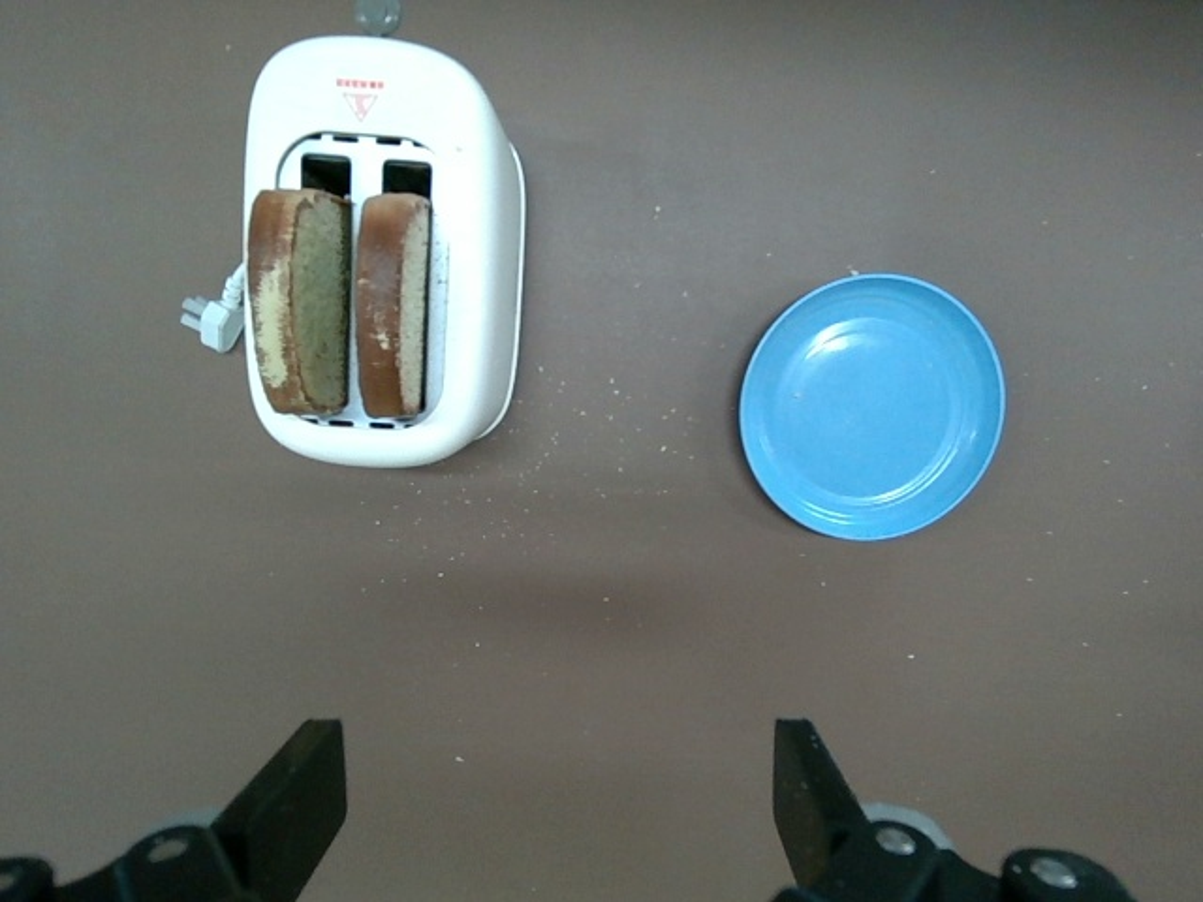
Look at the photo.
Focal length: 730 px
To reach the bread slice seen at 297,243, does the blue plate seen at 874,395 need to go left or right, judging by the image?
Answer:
left
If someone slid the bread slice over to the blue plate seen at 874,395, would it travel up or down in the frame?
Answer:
down
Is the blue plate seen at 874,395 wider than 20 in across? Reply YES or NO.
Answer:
NO
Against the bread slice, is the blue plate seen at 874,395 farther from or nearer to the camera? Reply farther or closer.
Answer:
farther
